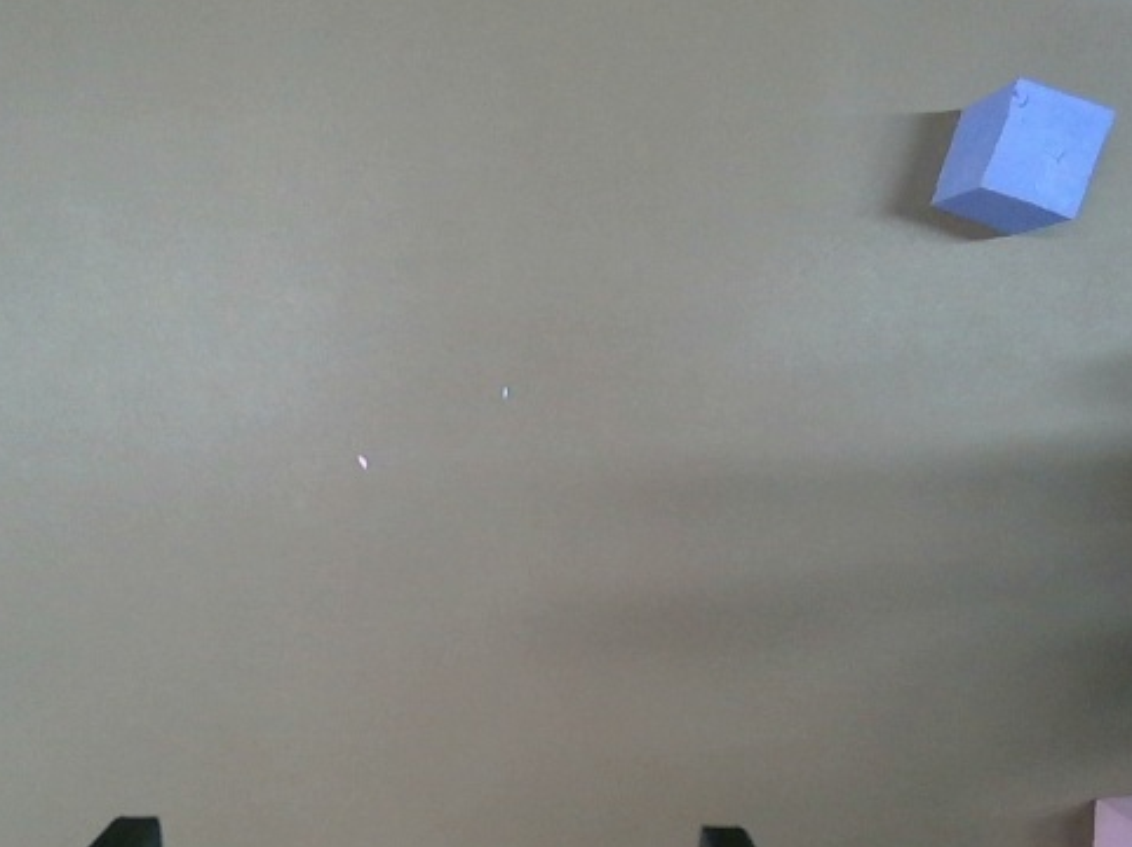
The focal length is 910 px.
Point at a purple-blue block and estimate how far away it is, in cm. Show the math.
Pixel: (1027, 144)
Endpoints: (954, 133), (1088, 182)
Size in pixels = √((1088 - 954)² + (182 - 133)²) = 143 px
Actual size ≈ 8.2 cm
Distance = focal length · actual size / size in pixels = 910 · 8.2 / 143 = 52.2 cm
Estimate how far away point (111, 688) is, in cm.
59.9
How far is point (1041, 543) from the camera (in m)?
0.603
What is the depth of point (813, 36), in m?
0.553
